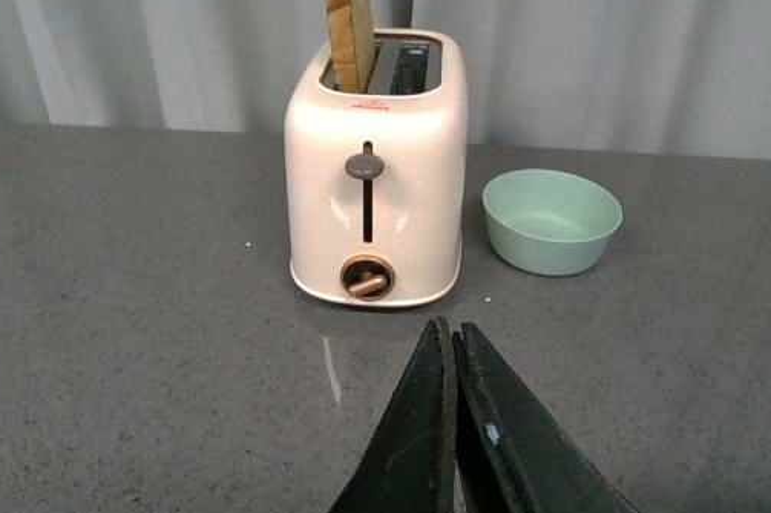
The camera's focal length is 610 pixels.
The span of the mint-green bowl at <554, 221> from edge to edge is 4in.
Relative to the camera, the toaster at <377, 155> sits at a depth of 15in.
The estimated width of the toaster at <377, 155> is 5in.
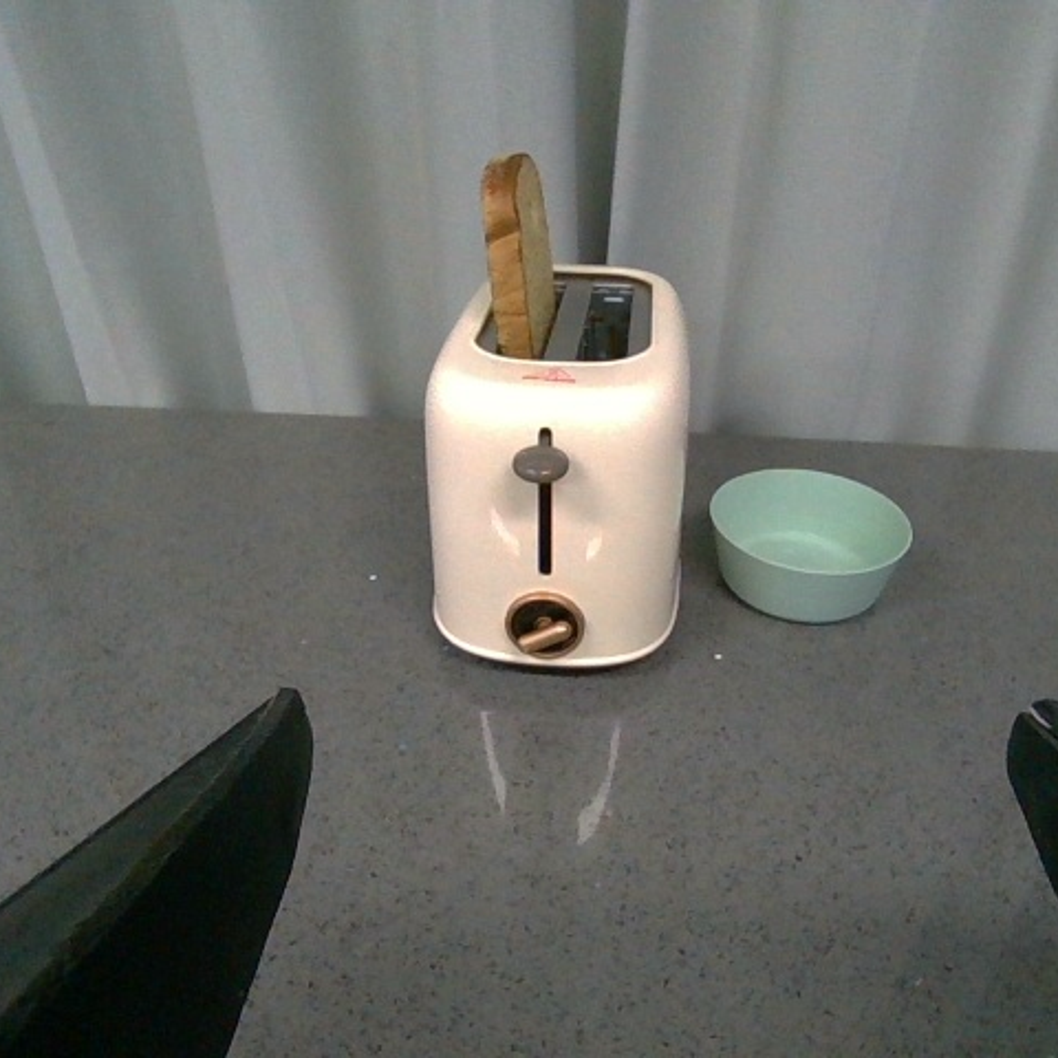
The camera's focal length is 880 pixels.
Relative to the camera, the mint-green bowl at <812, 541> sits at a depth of 23in.
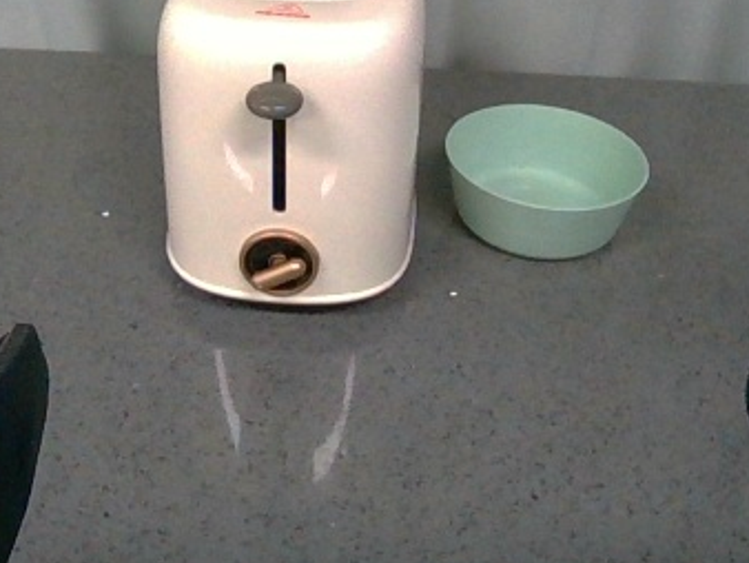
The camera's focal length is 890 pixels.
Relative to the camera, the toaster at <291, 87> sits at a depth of 15in.
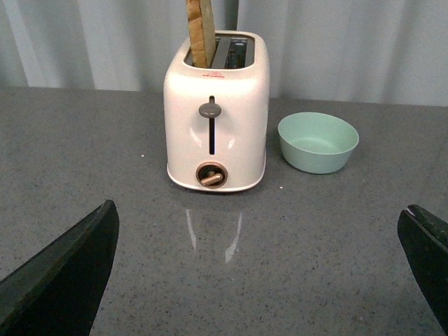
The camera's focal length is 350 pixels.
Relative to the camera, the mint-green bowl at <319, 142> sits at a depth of 23in.
